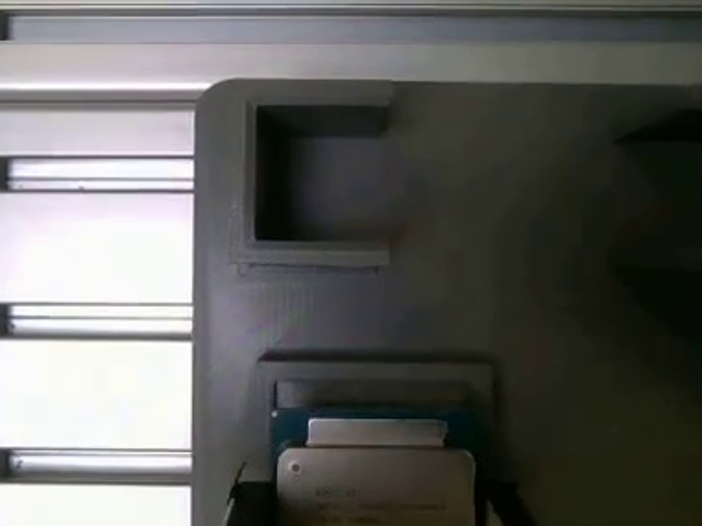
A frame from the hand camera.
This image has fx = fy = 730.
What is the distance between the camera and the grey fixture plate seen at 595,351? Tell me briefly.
19 cm.
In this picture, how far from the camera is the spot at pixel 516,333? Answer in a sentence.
The spot at pixel 516,333 sits about 19 cm away.
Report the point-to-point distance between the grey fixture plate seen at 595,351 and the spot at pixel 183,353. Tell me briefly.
About 11 cm apart.
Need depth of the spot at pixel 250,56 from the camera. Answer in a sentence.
The depth is 19 cm.
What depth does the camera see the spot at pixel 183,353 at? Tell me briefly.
Depth: 19 cm.
